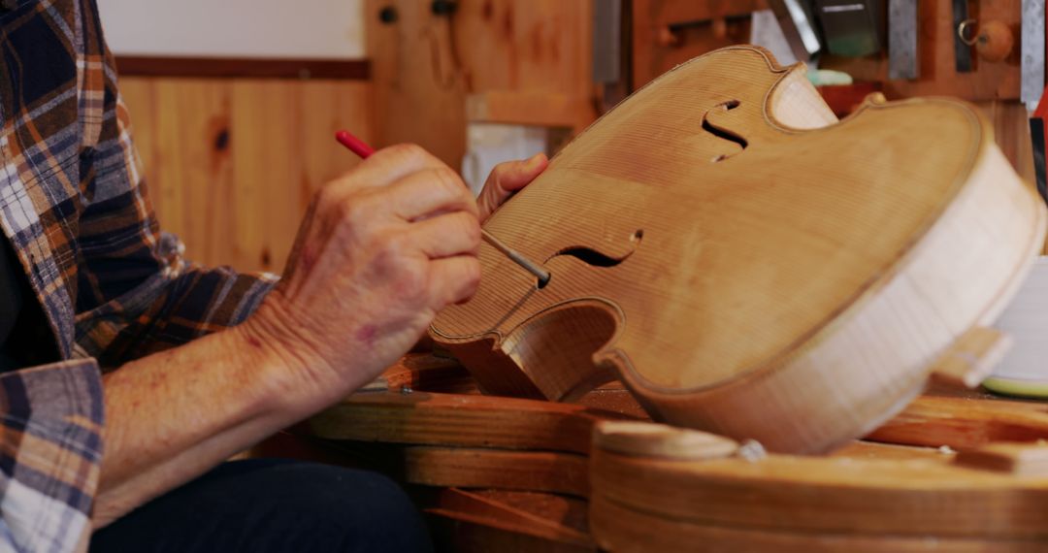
Input: What distance is there between point (x=945, y=298) and the metal tool located at (x=518, y=258)? In m, please.
Output: 0.297 m.
Input: Along the viewing direction, how far away is the metal tool located at (x=518, y=258)? In m, please.
Output: 1.031 m.
Input: how far is it point (x=51, y=329) to point (x=321, y=343)
In m, please.
Output: 0.284 m.
Input: I need to know: is point (x=958, y=329) nearer the camera than point (x=51, y=329) is? (Y/N)
Output: Y.
Input: Find the distance between point (x=321, y=343) and the camera. In m, please.
Output: 0.929 m.
Input: Is it more than 0.54 m from the camera to point (x=945, y=298)? (Y/N)
Output: Y.
